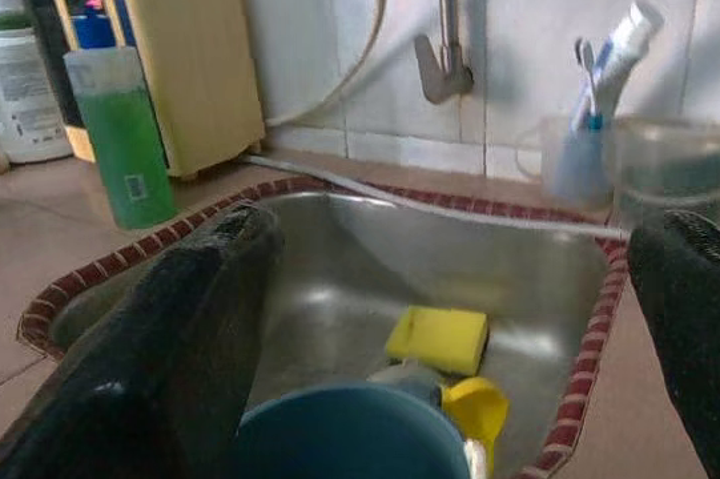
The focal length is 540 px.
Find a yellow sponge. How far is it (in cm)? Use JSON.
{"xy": [445, 339], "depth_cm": 54.3}
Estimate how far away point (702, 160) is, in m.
0.395
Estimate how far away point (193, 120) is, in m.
0.599
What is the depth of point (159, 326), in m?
0.061
